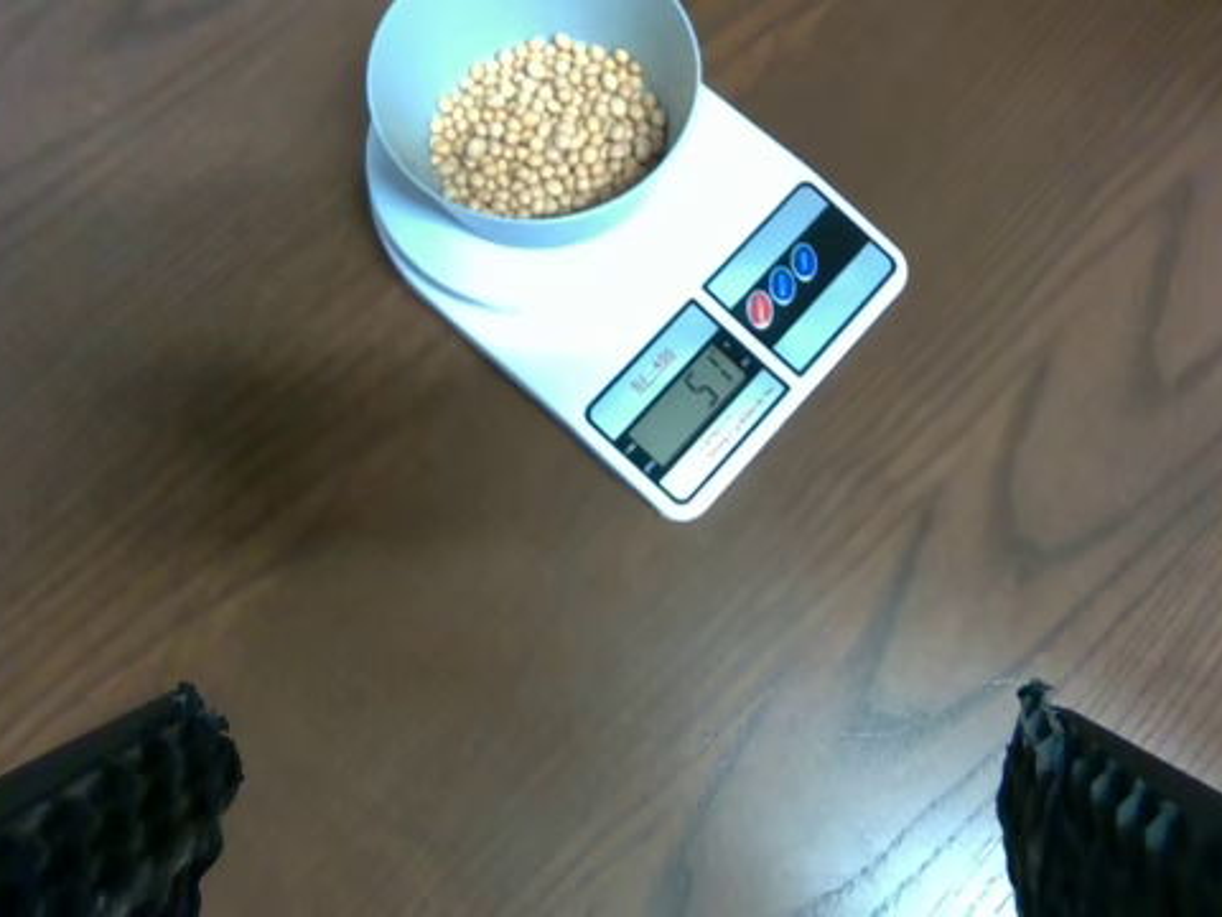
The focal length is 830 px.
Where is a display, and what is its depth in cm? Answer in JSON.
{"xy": [709, 383], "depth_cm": 34.0}
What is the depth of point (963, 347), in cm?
36.3
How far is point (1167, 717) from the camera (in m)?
0.330
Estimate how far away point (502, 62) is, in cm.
33.9
